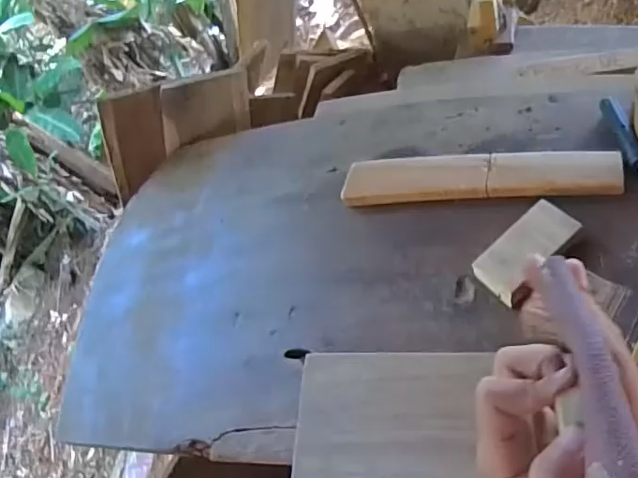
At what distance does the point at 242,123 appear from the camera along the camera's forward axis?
2.336 ft

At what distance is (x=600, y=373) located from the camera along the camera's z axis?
165 mm

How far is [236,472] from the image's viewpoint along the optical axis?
99.1 centimetres

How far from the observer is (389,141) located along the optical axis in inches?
21.91

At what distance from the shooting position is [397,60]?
85.5 cm

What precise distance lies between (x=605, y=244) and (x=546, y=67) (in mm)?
268

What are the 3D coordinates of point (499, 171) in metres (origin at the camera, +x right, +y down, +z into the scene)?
(0.146, -0.058, 0.464)

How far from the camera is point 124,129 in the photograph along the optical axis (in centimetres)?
69.7

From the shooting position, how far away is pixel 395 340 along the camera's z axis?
43.9 cm

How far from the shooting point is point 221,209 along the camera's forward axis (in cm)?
60.6

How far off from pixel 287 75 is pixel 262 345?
17.71 inches

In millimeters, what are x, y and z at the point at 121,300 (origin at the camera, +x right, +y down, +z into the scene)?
(-218, 54, 600)

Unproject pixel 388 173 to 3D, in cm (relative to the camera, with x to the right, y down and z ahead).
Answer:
(5.9, -5.7, 51.0)

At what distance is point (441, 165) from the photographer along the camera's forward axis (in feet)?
1.611
